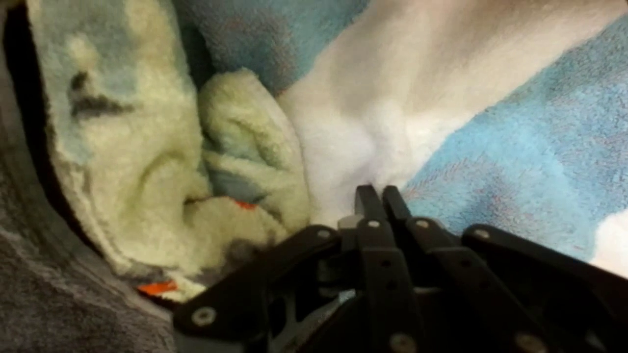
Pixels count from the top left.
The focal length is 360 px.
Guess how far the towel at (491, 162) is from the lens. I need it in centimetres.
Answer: 17.9 centimetres from the camera.
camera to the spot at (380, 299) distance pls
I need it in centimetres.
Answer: 8.4 centimetres, roughly.
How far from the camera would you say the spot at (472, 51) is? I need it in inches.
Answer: Somewhere near 6.9 inches.
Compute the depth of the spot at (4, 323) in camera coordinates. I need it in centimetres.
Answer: Its depth is about 12.2 centimetres.
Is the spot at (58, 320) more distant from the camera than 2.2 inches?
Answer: yes
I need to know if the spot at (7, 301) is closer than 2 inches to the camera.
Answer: no
